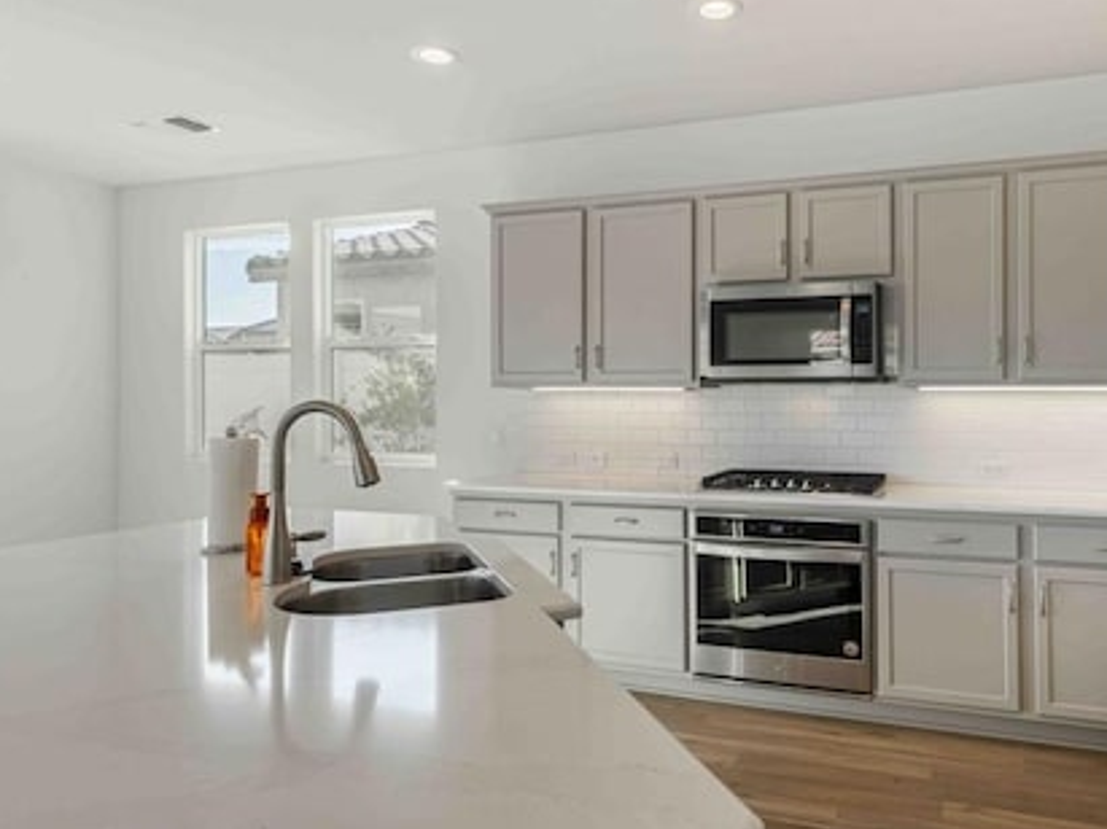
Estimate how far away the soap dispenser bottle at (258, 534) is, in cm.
198.5
